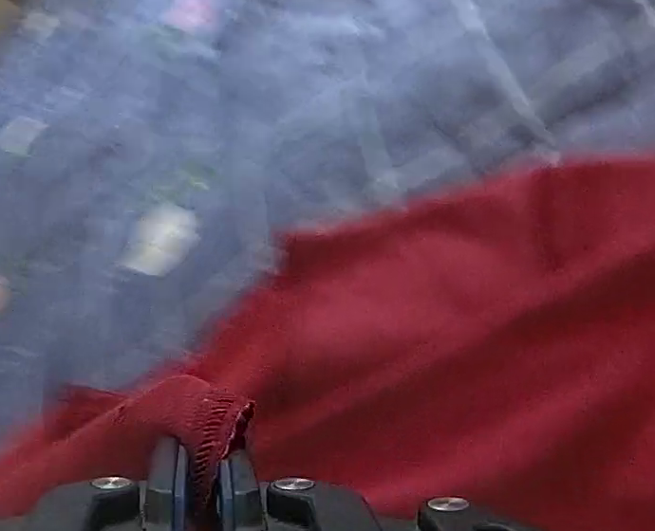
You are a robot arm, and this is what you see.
[request] The quilt at 384,9 is how far from the camera? Not visible? Then just say absent.
[reply] Around 378 millimetres.
[request] How far from the spot at pixel 595,530 is the spot at pixel 466,451?
[reply] Around 49 millimetres.
[request] what depth is the spot at pixel 60,220 at
[reply] Around 524 millimetres.
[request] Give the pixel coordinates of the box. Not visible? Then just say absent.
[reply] absent
